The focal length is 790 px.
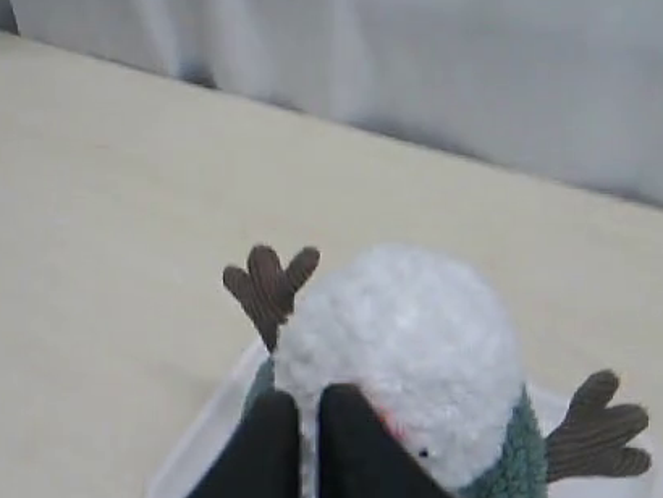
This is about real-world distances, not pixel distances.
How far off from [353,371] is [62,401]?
10.93 inches

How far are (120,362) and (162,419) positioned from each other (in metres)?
0.057

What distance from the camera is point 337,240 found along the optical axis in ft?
2.019

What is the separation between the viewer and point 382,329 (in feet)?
1.026

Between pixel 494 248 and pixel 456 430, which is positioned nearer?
pixel 456 430

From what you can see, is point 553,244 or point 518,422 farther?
point 553,244

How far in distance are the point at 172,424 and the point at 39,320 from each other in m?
0.139

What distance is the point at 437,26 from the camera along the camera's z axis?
0.622 metres

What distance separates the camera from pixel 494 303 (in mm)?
335

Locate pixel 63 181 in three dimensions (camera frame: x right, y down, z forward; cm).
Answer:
(-23.0, -5.8, 67.4)

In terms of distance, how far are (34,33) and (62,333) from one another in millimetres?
412

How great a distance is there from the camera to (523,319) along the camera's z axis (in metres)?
0.556

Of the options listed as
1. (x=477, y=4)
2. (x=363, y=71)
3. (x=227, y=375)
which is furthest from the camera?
(x=363, y=71)

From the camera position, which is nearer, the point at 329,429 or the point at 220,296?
the point at 329,429

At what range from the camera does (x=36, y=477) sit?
474 mm

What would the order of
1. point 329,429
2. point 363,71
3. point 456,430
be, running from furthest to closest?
point 363,71
point 456,430
point 329,429

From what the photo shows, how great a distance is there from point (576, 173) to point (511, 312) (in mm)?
161

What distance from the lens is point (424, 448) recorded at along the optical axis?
0.318 metres

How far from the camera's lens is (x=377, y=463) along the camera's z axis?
91 millimetres

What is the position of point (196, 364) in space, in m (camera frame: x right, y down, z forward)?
(-0.091, 0.078, 0.533)

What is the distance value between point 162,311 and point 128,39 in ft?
1.066

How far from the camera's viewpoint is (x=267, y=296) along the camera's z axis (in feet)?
1.336

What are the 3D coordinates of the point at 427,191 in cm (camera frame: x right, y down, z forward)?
(7.8, -4.6, 65.4)
